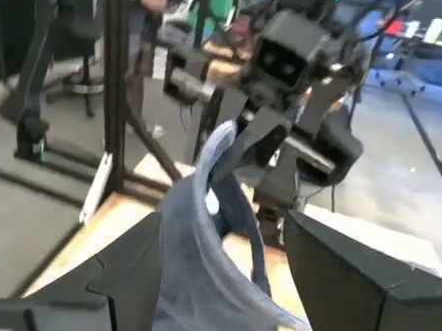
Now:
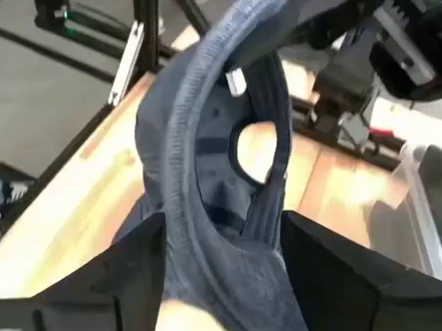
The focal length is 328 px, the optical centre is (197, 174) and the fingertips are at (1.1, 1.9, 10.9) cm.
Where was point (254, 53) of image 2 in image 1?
[218, 176]
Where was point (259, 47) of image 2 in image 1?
[220, 171]
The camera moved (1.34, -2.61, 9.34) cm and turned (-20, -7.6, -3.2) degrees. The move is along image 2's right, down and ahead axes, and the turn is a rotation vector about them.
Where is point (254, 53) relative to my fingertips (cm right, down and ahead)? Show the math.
Match in image 1: (218, 176)
Lens distortion: too large to triangulate
Depth by eye ≈ 14.0 cm
Right of the camera = (x − centre x) × depth ÷ focal length = (254 − 197) × 14.0 ÷ 328 = 2.4 cm
Down from the camera = (y − centre y) × depth ÷ focal length = (53 − 174) × 14.0 ÷ 328 = -5.2 cm
From the fingertips = (right, down, depth) − fingertips = (2.4, -5.2, 14.0) − (1.1, 1.9, 10.9) = (1.3, -7.1, 3.1) cm
Is that point where the fingertips would close? no
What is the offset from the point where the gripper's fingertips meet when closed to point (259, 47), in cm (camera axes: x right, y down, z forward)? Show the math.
Match in image 1: (220, 171)
Lens distortion: too large to triangulate
Depth by eye ≈ 13.9 cm
Right of the camera = (x − centre x) × depth ÷ focal length = (259 − 197) × 13.9 ÷ 328 = 2.6 cm
Down from the camera = (y − centre y) × depth ÷ focal length = (47 − 174) × 13.9 ÷ 328 = -5.4 cm
From the fingertips = (right, down, depth) − fingertips = (2.6, -5.4, 13.9) − (1.1, 1.9, 10.9) = (1.5, -7.3, 3.0) cm
Is that point where the fingertips would close? no
